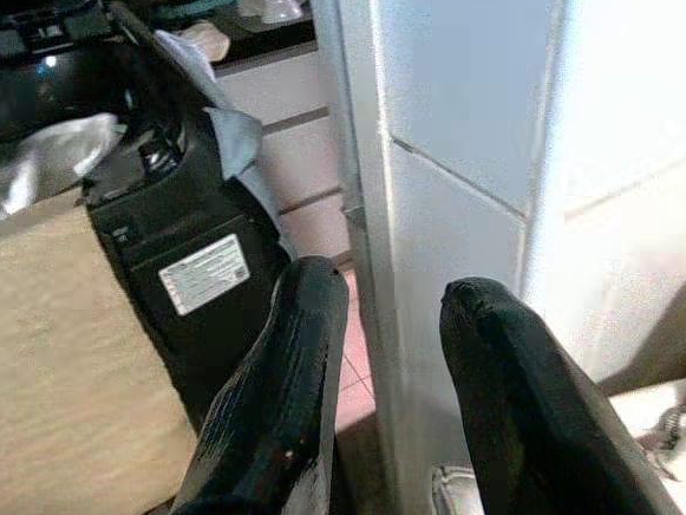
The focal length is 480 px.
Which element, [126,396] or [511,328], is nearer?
[511,328]

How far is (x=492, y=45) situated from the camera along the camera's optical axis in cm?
19.4

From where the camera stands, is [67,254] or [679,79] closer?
[679,79]

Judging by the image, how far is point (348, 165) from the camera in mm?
367

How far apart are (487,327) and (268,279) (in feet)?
1.199

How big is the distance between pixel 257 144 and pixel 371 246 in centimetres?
12.5

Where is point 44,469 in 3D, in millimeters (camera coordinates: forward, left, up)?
(389, 238, -169)

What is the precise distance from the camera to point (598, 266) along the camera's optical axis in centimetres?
26.4

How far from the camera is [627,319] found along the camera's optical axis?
1.005ft

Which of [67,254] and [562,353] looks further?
[67,254]

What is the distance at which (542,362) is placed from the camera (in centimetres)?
6.7

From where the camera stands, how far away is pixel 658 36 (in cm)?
18.5

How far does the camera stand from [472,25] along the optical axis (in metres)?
0.200

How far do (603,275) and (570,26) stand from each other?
0.159 meters

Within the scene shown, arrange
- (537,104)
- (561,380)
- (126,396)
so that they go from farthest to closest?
(126,396) → (537,104) → (561,380)

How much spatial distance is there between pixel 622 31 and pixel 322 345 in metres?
0.179

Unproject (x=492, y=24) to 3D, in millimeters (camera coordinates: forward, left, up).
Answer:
(189, -61, 95)

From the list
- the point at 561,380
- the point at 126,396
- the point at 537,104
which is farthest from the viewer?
the point at 126,396

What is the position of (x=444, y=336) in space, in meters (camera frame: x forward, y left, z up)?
(0.103, -0.022, -0.017)

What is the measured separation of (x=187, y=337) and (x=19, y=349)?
0.115 m

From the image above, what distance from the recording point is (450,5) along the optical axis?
208mm

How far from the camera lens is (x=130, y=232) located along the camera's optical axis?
345 millimetres
